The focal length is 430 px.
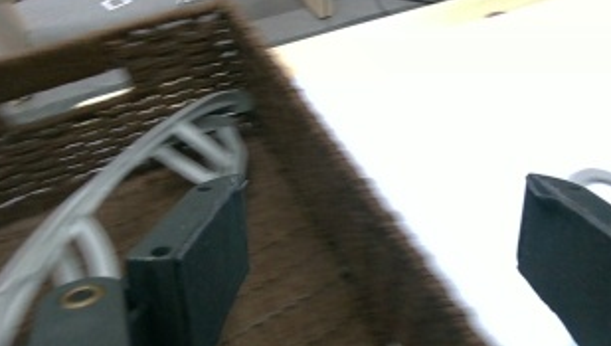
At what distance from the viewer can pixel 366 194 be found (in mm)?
190

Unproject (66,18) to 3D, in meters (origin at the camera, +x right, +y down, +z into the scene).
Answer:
(-1.003, -0.652, 1.900)

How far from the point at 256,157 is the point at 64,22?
189.7 cm

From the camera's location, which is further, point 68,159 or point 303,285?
point 68,159

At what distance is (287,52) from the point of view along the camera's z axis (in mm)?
520

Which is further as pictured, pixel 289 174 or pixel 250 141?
pixel 250 141

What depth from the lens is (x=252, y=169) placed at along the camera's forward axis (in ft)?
1.18

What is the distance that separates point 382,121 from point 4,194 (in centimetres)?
30.7

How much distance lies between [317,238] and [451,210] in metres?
0.11

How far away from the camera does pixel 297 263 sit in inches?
11.69

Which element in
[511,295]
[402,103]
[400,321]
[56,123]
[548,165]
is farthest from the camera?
[402,103]

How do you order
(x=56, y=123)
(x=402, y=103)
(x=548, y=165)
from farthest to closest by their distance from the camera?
(x=402, y=103) > (x=548, y=165) > (x=56, y=123)

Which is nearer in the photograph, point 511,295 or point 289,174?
point 511,295

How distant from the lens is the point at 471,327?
0.506 ft

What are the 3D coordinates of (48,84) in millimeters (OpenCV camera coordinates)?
(-170, -59, 302)

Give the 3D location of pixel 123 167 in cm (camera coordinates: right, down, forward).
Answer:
(-12.6, -0.4, 31.3)

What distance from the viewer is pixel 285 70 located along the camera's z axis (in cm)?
25.4

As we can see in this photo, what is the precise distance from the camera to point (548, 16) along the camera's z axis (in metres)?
0.52

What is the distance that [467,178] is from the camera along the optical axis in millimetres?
348

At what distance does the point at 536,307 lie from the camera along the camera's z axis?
270mm

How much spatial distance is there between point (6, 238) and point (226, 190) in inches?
12.39

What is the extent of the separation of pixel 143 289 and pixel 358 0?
72.93 inches

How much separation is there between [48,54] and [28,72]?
17 mm
